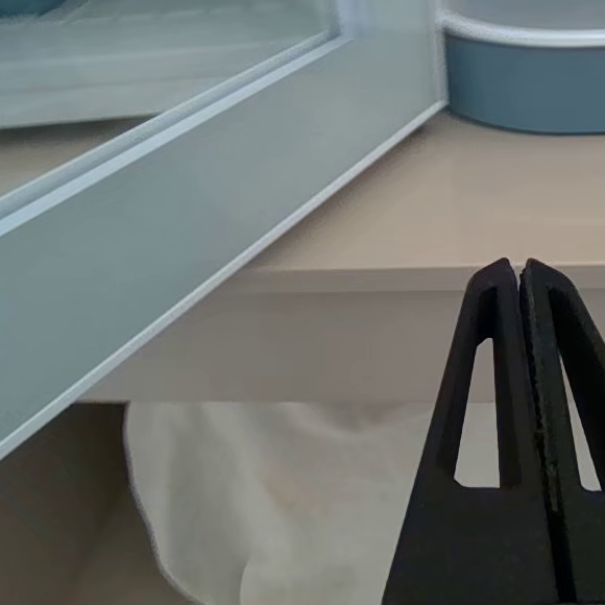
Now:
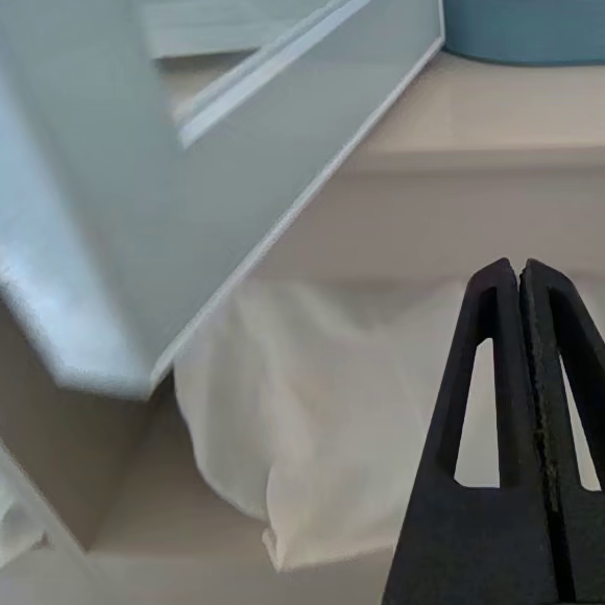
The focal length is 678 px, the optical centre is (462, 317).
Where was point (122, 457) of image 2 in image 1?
[79, 542]
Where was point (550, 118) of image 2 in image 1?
[582, 217]
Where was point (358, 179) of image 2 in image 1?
[335, 299]
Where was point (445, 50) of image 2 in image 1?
[449, 112]
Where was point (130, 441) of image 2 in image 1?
[90, 522]
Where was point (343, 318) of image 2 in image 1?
[325, 413]
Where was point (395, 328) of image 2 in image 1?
[386, 424]
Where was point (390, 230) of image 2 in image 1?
[377, 353]
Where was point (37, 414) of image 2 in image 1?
out of view
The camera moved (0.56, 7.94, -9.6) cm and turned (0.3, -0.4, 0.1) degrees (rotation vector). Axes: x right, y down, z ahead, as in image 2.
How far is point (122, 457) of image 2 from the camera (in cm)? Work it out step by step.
Same point in image 1: (79, 542)
Lens distortion: small
Without the rotation = (79, 542) rotated by (-0.3, 0.4, -0.1) degrees = (85, 546)
Parallax in y = 546 - 457 = 89 px
Pixels from centre = 546 - 317 = 229 px
Depth = (focal length · move down - pixels from centre · move ahead) / parallax = (678 · 7.94 - 229 · (-9.6)) / 89 = (5383.32 - (-2198.4)) / 89 = 7581.72 / 89 = 85.2 cm
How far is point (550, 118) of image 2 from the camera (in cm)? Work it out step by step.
Same point in image 1: (582, 217)
Lens distortion: small
Without the rotation = (582, 217) rotated by (-0.3, 0.4, -0.1) degrees = (587, 220)
Parallax in y = 220 - 118 = 102 px
Pixels from centre = 220 - 317 = -97 px
Depth = (focal length · move down - pixels from centre · move ahead) / parallax = (678 · 7.94 - (-97) · (-9.6)) / 102 = (5383.32 - 931.2) / 102 = 4452.12 / 102 = 43.6 cm
